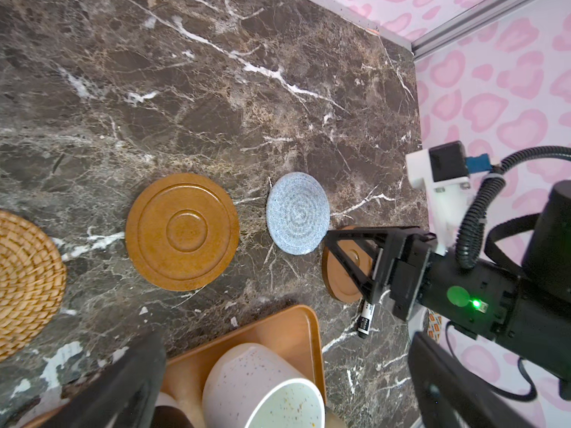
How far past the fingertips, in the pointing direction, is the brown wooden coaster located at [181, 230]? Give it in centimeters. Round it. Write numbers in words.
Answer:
Fifteen centimetres
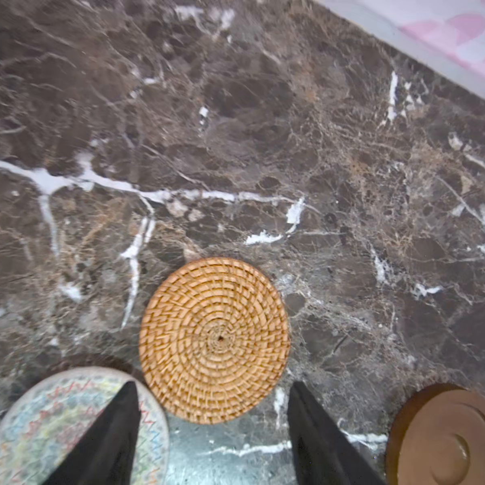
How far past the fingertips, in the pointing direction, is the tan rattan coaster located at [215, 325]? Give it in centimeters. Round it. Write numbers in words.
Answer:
Eight centimetres
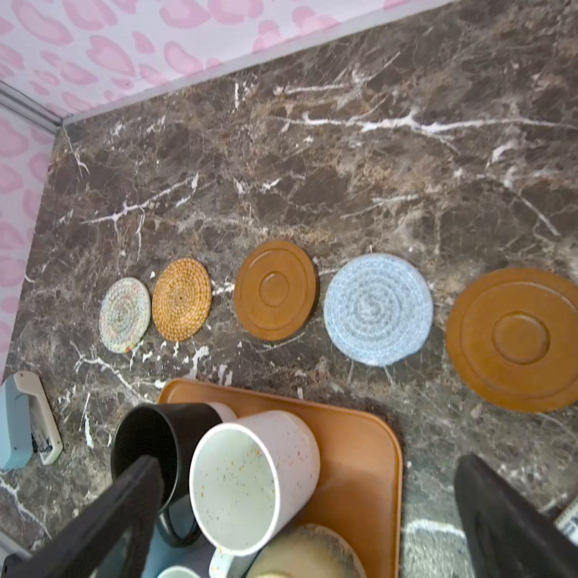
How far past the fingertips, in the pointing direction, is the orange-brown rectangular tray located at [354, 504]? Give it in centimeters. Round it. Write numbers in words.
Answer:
Thirteen centimetres
